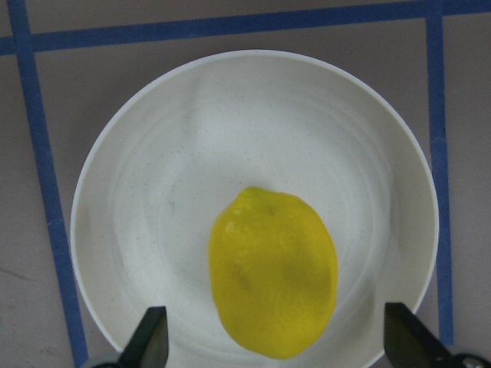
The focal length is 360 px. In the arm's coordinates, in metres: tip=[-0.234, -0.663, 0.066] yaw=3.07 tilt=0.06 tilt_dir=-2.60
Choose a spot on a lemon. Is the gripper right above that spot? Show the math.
Lemon: at (273, 262)
Spot straight below the gripper: (273, 313)
Gap right in the image ≈ 0.000 m
Gap up in the image ≈ 0.023 m
Image right, in the arm's axes = (cos(yaw), sin(yaw)) = (cos(3.07), sin(3.07)) = (-0.997, 0.072)
Image up, in the arm's axes = (-sin(yaw), cos(yaw)) = (-0.072, -0.997)
Move = gap right × image right + gap up × image up = 0.000 × (-0.997, 0.072) + 0.023 × (-0.072, -0.997) = (-0.002, -0.023) m
Target = tip + move = (-0.234, -0.663) + (-0.002, -0.023) = (-0.236, -0.686) m
Distance to move = √((-0.002)² + (-0.023)²) = 0.023 m
Lined up (within 0.02 m)? 0.023 ≥ 0.02, so no
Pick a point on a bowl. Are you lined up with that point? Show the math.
Bowl: at (273, 120)
Spot straight below the gripper: (273, 313)
Gap right in the image ≈ 0.008 m
Gap up in the image ≈ 0.091 m
Image right, in the arm's axes = (cos(yaw), sin(yaw)) = (cos(3.07), sin(3.07)) = (-0.997, 0.072)
Image up, in the arm's axes = (-sin(yaw), cos(yaw)) = (-0.072, -0.997)
Move = gap right × image right + gap up × image up = 0.008 × (-0.997, 0.072) + 0.091 × (-0.072, -0.997) = (-0.015, -0.090) m
Target = tip + move = (-0.234, -0.663) + (-0.015, -0.090) = (-0.249, -0.753) m
Distance to move = √((-0.015)² + (-0.090)²) = 0.091 m
Lined up (within 0.02 m)? 0.091 ≥ 0.02, so no
